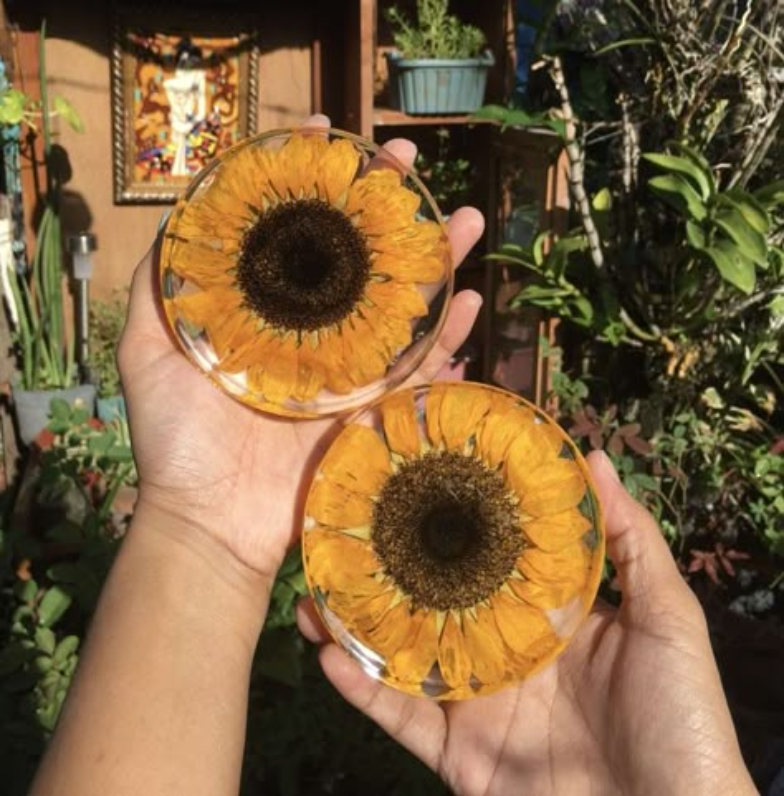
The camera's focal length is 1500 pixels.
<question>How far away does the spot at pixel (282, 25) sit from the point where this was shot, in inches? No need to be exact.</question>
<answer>Around 116 in</answer>
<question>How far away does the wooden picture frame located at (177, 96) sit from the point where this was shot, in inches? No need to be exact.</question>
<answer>Around 116 in</answer>
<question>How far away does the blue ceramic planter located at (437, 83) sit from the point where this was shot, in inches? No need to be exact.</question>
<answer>Around 107 in</answer>
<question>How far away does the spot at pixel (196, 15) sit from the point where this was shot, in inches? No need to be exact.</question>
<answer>Around 114 in</answer>
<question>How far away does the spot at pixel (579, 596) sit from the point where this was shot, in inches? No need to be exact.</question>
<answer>Around 60 in</answer>
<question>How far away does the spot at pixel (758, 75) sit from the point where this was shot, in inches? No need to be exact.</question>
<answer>Around 91 in</answer>
